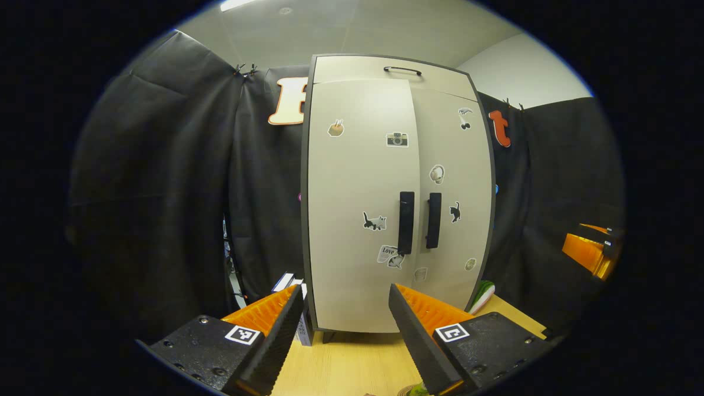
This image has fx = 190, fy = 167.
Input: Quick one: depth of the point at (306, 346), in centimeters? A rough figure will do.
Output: It's 46cm away.
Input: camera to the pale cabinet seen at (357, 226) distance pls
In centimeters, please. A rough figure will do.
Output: It's roughly 41cm from the lens.
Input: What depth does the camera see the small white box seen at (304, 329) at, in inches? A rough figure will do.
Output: Close to 18in.
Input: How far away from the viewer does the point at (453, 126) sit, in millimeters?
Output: 400mm from the camera.
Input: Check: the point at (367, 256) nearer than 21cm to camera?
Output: No
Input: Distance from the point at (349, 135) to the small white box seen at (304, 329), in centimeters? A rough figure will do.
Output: It comes to 65cm.
